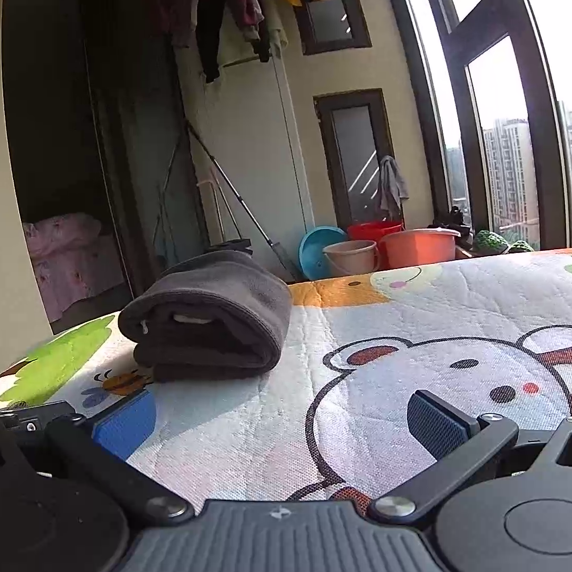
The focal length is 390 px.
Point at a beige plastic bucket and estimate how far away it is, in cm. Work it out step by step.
Position in the image: (350, 258)
Edge pixels: (329, 262), (377, 252)
Apparent size = √((377 - 329)² + (262 - 252)²) = 49 px
Physical size ≈ 25.1 cm
Distance = focal length × physical size / apparent size = 390 × 25.1 / 49 = 199.8 cm
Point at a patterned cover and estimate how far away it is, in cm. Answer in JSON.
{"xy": [535, 338], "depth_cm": 25.4}
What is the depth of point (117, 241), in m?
1.574
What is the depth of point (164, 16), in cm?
114.0
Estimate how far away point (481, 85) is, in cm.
129.3
